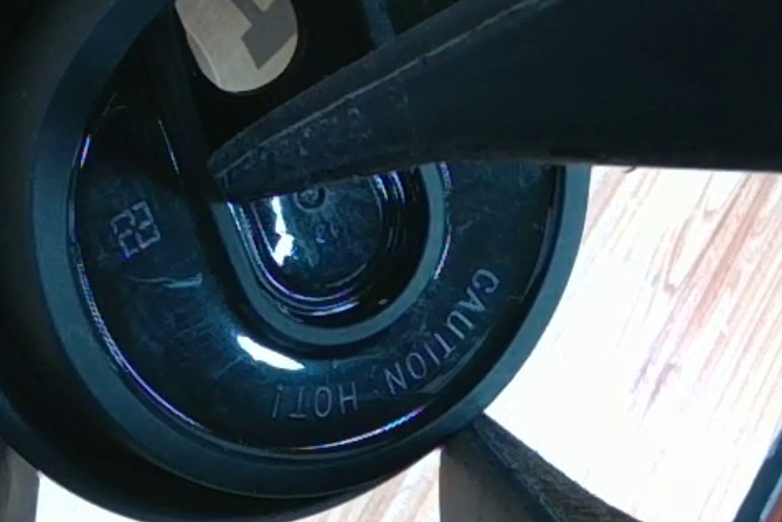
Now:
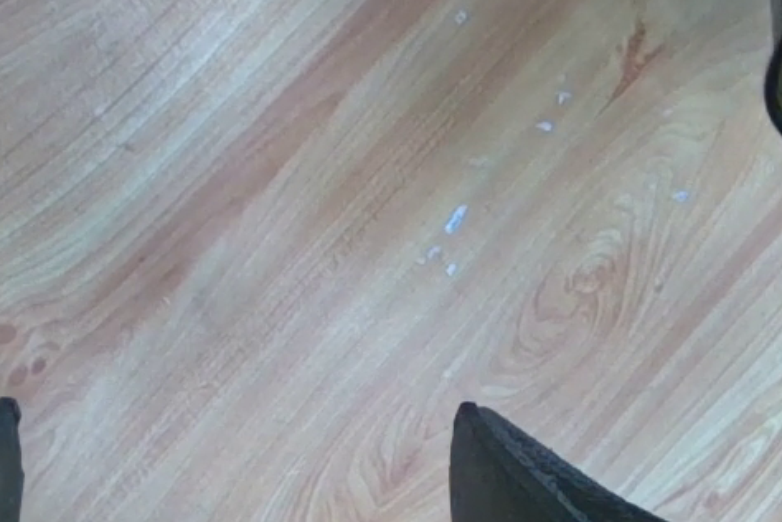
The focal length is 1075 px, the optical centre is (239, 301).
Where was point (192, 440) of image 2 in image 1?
out of view
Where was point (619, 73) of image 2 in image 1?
hidden
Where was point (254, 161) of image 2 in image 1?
out of view
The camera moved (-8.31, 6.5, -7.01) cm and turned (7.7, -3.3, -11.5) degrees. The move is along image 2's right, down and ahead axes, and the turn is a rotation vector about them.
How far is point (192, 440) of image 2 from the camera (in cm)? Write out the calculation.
Same point in image 1: out of view, so can't triangulate
Depth ~ 27.5 cm
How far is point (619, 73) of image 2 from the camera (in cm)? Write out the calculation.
Same point in image 1: hidden, so can't triangulate
Depth ~ 30.9 cm
